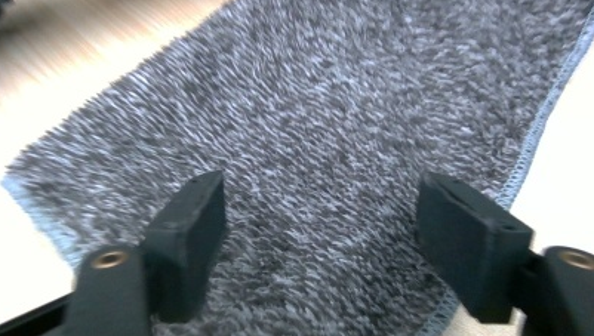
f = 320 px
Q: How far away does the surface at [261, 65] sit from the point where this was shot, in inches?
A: The depth at the surface at [261, 65] is 5.9 in.
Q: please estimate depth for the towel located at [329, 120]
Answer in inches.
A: The picture puts the towel located at [329, 120] at a depth of 4.8 in.
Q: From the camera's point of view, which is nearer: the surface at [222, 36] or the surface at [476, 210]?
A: Between the surface at [222, 36] and the surface at [476, 210], the one closer to the camera is the surface at [476, 210].
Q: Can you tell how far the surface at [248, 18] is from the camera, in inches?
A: Looking through the camera, the surface at [248, 18] is about 6.6 in away.
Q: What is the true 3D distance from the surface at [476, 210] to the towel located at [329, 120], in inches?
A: The actual distance between the surface at [476, 210] and the towel located at [329, 120] is close to 2.5 in.
